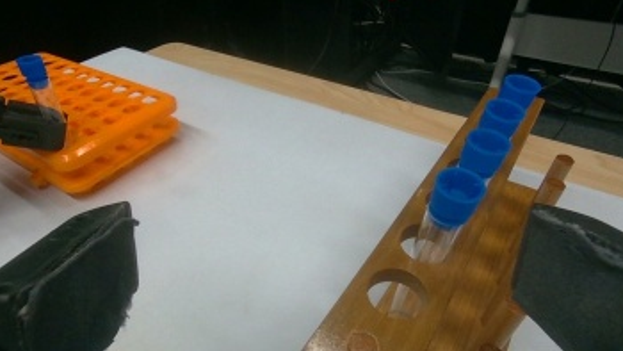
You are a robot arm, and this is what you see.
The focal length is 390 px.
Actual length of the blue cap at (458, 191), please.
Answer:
Roughly 0.8 inches.
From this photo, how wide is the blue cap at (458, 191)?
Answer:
I'd estimate 0.6 inches.
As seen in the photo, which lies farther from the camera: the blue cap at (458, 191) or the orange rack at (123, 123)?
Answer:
I think the orange rack.
